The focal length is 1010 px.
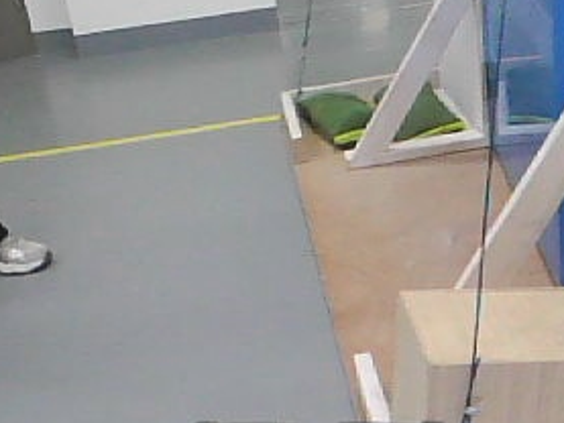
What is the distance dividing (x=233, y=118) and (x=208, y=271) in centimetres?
121.4

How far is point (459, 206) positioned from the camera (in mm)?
2488

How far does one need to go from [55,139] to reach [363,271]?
1.769 meters

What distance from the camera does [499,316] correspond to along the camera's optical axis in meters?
1.363

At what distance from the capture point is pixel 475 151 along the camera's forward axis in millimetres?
2806

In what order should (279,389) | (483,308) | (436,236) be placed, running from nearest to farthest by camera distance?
(483,308), (279,389), (436,236)

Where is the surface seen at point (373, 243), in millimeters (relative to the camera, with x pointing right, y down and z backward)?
(213, 75, -2372)

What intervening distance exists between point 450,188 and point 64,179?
4.140 feet

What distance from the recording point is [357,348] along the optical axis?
193.2 centimetres

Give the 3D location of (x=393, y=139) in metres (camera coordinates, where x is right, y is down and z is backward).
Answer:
(0.318, -0.207, -2.891)

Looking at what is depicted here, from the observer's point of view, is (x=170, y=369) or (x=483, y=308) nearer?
(x=483, y=308)

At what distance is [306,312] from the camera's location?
7.005 ft

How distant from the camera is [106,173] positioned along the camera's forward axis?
10.486 feet

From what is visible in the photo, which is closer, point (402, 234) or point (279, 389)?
point (279, 389)

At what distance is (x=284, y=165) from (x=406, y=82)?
1.589ft

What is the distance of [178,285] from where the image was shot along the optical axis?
2348 mm

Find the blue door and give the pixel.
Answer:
(526, 21)

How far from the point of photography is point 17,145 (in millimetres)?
3645
